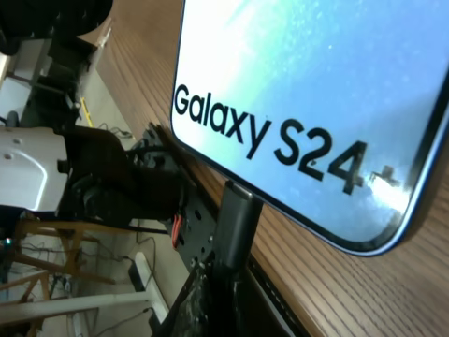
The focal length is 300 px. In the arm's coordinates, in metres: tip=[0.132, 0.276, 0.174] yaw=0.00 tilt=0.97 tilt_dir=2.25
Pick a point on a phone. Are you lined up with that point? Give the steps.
Phone: pixel (326, 87)
Going straight down, the gripper lands at: (395, 262)
Error right in the picture ≈ 0.048 m, ignoring height (the point only appears left of the landing spot because of the viewpoint)
Error up in the picture ≈ 0.036 m
Picture right, in the arm's axes = (cos(yaw), sin(yaw)) = (cos(0.00), sin(0.00)) = (1.000, 0.000)
Picture up, in the arm's axes = (-sin(yaw), cos(yaw)) = (0.000, 1.000)
Move = error right · picture right + error up · picture up = 0.048 · (1.000, 0.000) + 0.036 · (0.000, 1.000) = (0.048, 0.036) m
New position = tip + move = (0.132, 0.276) + (0.048, 0.036) = (0.180, 0.312) m
Length of the move = √(0.048² + 0.036²) = 0.060 m
Lined up (within 0.02 m)? 0.060 ≥ 0.02, so no
